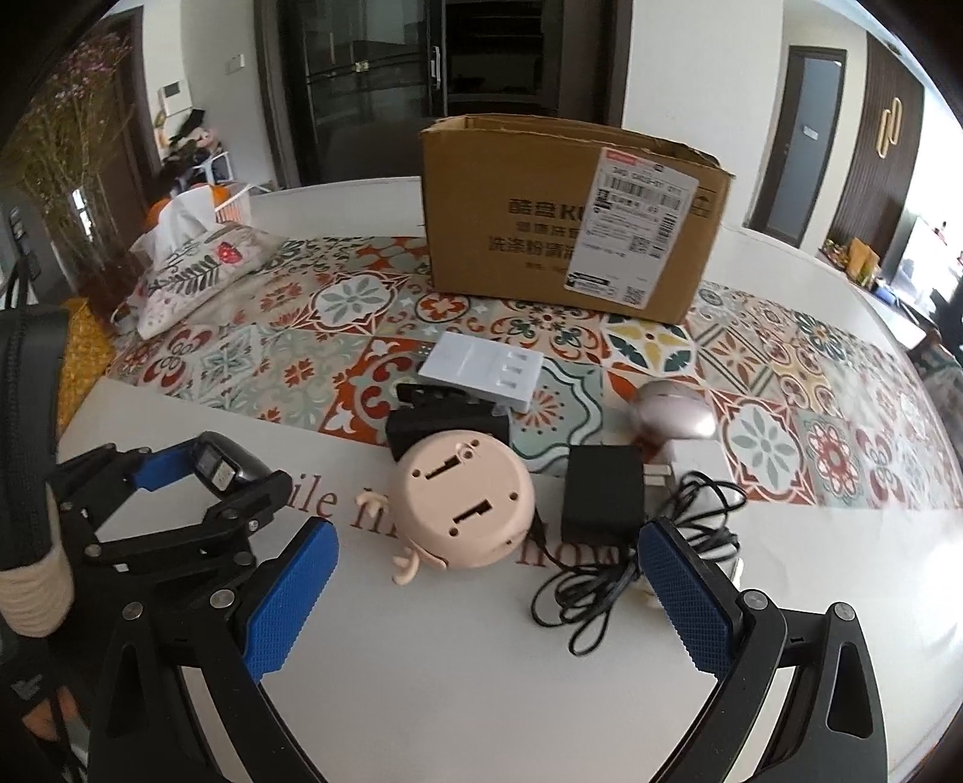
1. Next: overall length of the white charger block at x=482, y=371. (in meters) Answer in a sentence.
The longest visible dimension of the white charger block at x=482, y=371 is 0.077 meters.
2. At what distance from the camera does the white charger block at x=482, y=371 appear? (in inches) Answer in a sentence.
From the viewpoint of this photo, the white charger block at x=482, y=371 is 9.6 inches away.
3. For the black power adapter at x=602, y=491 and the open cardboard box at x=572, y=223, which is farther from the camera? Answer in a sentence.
Between the black power adapter at x=602, y=491 and the open cardboard box at x=572, y=223, the one lying at greater depth is the open cardboard box.
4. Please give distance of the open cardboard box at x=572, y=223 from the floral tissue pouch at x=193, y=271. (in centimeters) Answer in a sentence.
The direct distance between the open cardboard box at x=572, y=223 and the floral tissue pouch at x=193, y=271 works out to 41.8 centimeters.
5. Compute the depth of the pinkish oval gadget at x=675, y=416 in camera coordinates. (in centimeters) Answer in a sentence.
The pinkish oval gadget at x=675, y=416 sits 20.8 centimeters from the camera.
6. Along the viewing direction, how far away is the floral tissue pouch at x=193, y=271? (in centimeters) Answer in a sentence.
From the viewpoint of this photo, the floral tissue pouch at x=193, y=271 is 31.3 centimeters away.
